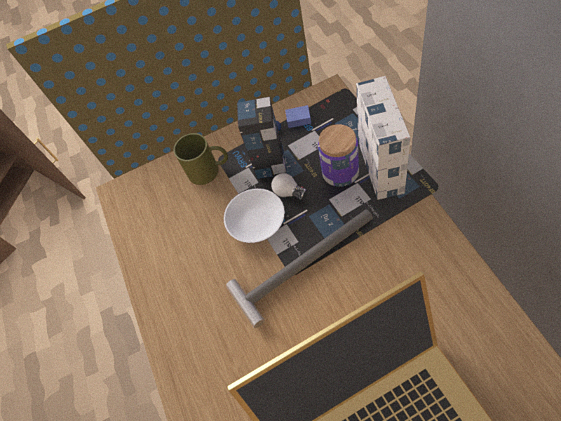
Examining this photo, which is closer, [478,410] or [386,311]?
[386,311]

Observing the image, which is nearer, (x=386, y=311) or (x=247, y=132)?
(x=386, y=311)

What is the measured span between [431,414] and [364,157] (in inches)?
22.27

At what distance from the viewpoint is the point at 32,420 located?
1923mm

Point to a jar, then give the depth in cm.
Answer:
(339, 155), 102.4 cm

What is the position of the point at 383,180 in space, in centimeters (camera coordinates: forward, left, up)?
(103.2, -21.8, 6.3)

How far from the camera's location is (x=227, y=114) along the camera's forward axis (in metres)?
1.57

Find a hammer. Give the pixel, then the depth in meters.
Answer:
(291, 269), 1.018 meters

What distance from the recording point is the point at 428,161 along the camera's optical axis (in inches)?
67.32

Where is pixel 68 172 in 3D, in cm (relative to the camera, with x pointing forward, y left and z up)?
(253.9, 110.2, 19.5)

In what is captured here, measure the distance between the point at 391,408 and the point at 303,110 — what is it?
71.6 centimetres

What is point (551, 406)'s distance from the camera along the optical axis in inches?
33.12

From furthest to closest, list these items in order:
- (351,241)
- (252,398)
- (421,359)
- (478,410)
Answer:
(351,241) > (421,359) > (478,410) > (252,398)

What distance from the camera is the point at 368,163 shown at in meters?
1.10

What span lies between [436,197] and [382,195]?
0.79 meters

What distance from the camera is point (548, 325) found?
145.2 centimetres

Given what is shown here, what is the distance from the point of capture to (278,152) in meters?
1.09

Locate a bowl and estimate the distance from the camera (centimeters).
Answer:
(254, 215), 112.2 centimeters

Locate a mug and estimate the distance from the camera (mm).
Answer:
[201,165], 1134 mm

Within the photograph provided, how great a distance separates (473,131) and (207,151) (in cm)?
73.8

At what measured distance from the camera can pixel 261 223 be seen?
43.66 inches
